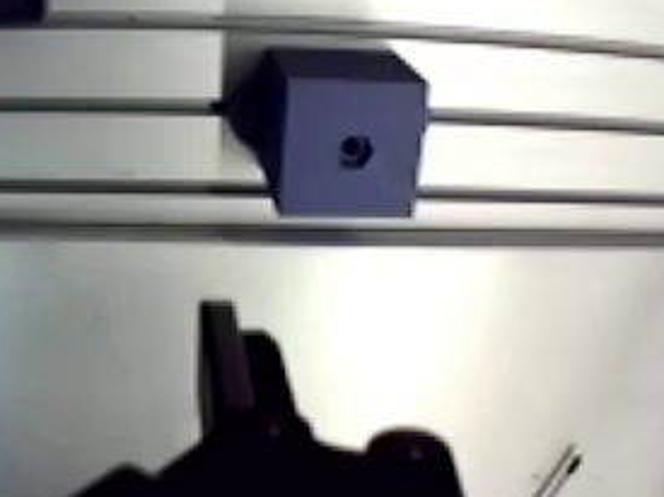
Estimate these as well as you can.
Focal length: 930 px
Which is nearest the camera out of point [220, 240] and point [585, 336]?
Point [220, 240] is nearer the lens.

Which is nearest the camera out of point [85, 160] and point [636, 206]?
Point [85, 160] is nearer the lens.

Which is nearest the camera out of point [571, 440] and point [281, 1]?
Point [281, 1] is nearer the lens.

Q: distance between point [585, 336] and point [643, 483]? Roughly is fine.
About 168mm apart.

Let me know whether point [643, 483] is farther from the camera than 900mm.
no

For the log: distance between point [636, 206] and point [85, 160]? Roughly is fine.
Looks like 365mm.

Estimate the real-world distance between point [571, 440] and point [220, 240]. Roughly is fine.
Looks like 316mm.

